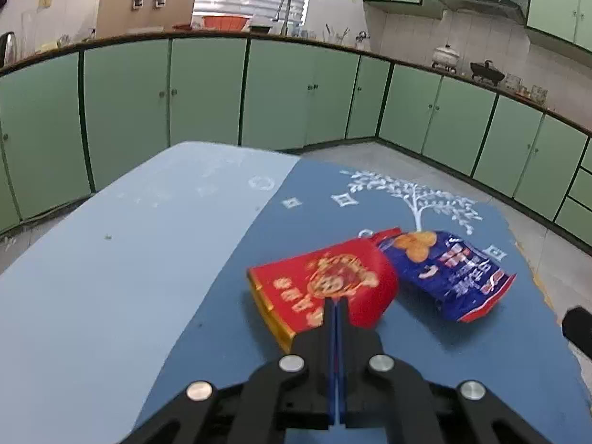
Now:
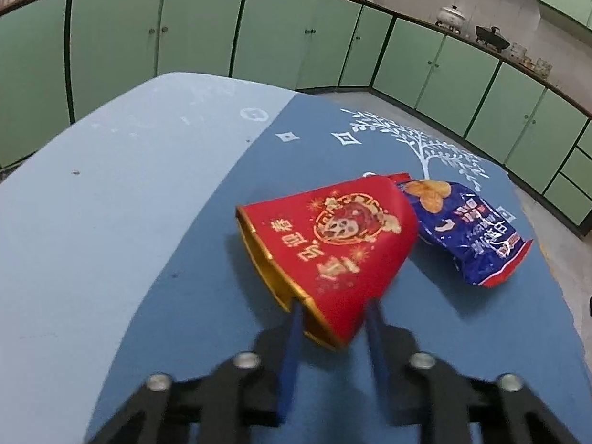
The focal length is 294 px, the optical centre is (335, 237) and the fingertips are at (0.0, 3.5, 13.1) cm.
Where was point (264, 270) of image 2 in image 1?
[269, 320]
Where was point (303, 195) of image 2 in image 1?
[301, 257]
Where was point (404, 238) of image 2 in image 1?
[383, 289]
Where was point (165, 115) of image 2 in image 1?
[183, 187]
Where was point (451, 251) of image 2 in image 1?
[432, 295]
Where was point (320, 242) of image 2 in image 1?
[311, 296]
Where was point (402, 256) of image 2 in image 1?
[383, 303]
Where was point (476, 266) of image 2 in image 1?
[459, 304]
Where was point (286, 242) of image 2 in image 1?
[285, 297]
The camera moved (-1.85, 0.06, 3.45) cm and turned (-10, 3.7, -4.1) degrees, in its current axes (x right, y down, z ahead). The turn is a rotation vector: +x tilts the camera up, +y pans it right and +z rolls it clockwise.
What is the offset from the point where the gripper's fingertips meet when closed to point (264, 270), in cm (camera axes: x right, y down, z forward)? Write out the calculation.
In image 1: (269, 320)
Lens distortion: too large to triangulate
Estimated depth ~ 13.7 cm
Right of the camera = (x - centre x) * depth / focal length = (264 - 335) * 13.7 / 294 = -3.3 cm
Down from the camera = (y - centre y) * depth / focal length = (270 - 237) * 13.7 / 294 = 1.5 cm
From the fingertips = (right, down, depth) - fingertips = (-3.3, 1.5, 13.7) - (0.0, 3.5, 13.1) = (-3.3, -2.0, 0.6) cm
Is that point where the fingertips would close? maybe
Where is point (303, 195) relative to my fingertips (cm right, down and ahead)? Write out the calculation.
In image 1: (301, 257)
Lens distortion: small
With the camera's turn undone = (301, 257) rotated by (10, -3.7, 4.1) degrees = (282, 202)
Disparity in x = 282 - 303 = -21 px
Pixels from centre = 282 - 335 = -53 px
Depth = (focal length * move right - pixels from centre * move ahead) / disparity = (294 * (-1.85) - (-53) * 3.45) / (-21) = (-543.9 - (-182.85)) / (-21) = -361.05 / (-21) = 17.2 cm
Right of the camera = (x - centre x) * depth / focal length = (303 - 335) * 17.2 / 294 = -1.9 cm
Down from the camera = (y - centre y) * depth / focal length = (195 - 237) * 17.2 / 294 = -2.5 cm
From the fingertips = (right, down, depth) - fingertips = (-1.9, -2.5, 17.2) - (0.0, 3.5, 13.1) = (-1.9, -6.0, 4.1) cm
Is that point where the fingertips would close? no
